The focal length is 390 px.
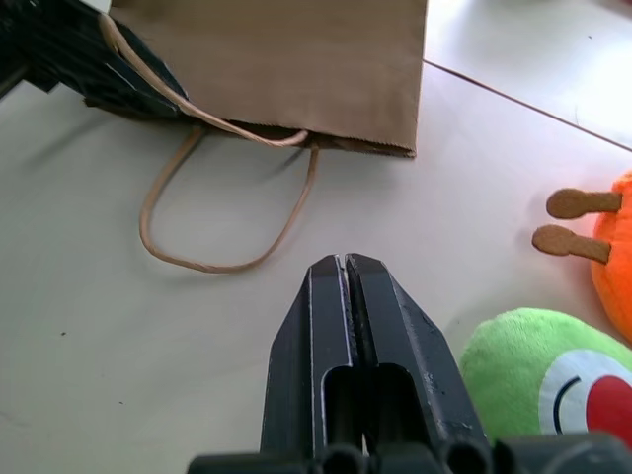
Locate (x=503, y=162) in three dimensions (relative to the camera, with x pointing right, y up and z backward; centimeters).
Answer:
(12.0, 4.7, -24.1)

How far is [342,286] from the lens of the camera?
7.8cm

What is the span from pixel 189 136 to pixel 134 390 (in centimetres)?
14.0

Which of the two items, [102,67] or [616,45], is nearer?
[102,67]

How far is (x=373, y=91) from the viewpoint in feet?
0.75

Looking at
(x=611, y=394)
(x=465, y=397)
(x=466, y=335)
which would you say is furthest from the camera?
(x=466, y=335)

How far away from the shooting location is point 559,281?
19.7 centimetres

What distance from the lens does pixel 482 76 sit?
0.940 feet

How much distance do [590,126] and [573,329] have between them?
0.19 m

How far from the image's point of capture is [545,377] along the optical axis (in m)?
0.13

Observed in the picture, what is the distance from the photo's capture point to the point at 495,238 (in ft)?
0.69

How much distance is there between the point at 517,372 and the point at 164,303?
0.15 m

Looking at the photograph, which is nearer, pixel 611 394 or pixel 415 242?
pixel 611 394

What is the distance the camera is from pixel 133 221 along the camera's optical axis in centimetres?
19.8

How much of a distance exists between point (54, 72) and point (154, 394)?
0.495 feet

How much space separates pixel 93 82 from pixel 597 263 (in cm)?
24.6

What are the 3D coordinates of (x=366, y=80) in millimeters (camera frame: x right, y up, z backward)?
(33, 94, -231)

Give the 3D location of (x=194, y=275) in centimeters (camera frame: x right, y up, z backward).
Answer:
(-5.5, -1.8, -18.4)

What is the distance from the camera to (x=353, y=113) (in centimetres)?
22.2

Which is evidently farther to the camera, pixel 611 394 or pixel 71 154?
pixel 71 154

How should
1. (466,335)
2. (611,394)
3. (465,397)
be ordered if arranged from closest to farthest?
(465,397), (611,394), (466,335)

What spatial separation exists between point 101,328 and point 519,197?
23.2cm

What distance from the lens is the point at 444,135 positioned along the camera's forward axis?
0.816ft
